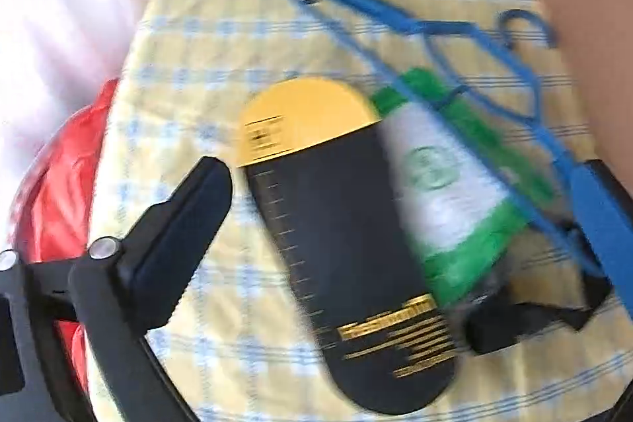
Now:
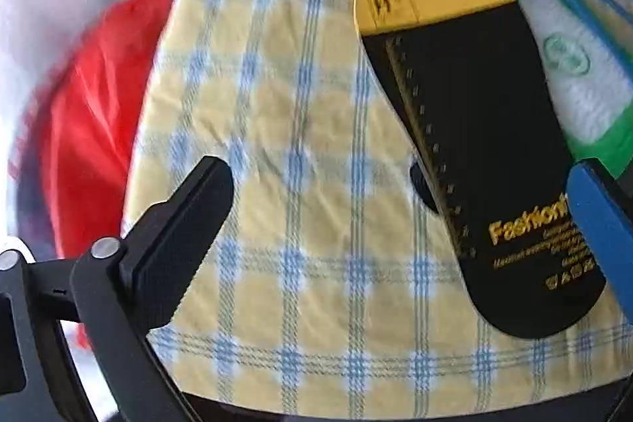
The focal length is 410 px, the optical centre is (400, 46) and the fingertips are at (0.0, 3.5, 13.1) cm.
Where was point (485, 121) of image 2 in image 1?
[339, 239]
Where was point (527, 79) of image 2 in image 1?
[379, 198]
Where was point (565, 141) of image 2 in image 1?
[413, 254]
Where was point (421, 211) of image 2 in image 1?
[298, 309]
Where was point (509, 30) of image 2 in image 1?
[365, 153]
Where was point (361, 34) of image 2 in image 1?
[244, 164]
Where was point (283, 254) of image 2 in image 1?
[196, 339]
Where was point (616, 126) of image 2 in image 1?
[479, 230]
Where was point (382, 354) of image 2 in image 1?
[277, 416]
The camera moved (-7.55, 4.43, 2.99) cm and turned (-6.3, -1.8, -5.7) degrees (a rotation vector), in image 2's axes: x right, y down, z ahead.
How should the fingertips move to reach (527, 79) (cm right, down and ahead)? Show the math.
Match in image 1: (379, 198)
Lens distortion: small
Corrected for the turn = (379, 198) rotated by (6.3, 1.8, 5.7) degrees = (380, 146)
Shift in x = 380 - 527 = -147 px
Pixels from centre = 380 - 400 = -20 px
Depth = (focal length · move right - pixels from centre · move ahead) / shift = (410 · (-7.55) - (-20) · 2.99) / (-147) = (-3095.5 - (-59.8)) / (-147) = -3035.7 / (-147) = 20.7 cm
Right of the camera ≈ 6.7 cm
Down from the camera ≈ 1.7 cm
From the fingertips = (right, down, depth) - fingertips = (6.7, 1.7, 20.7) - (0.0, 3.5, 13.1) = (6.7, -1.8, 7.6) cm
Would the fingertips close on that exact spot? no
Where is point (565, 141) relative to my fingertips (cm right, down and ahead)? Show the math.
Match in image 1: (413, 254)
Lens distortion: too large to triangulate
Depth ≈ 18.3 cm
Right of the camera ≈ 8.0 cm
Down from the camera ≈ 4.6 cm
From the fingertips = (right, down, depth) - fingertips = (8.0, 4.6, 18.3) - (0.0, 3.5, 13.1) = (8.0, 1.1, 5.2) cm
Would the fingertips close on that exact spot? no
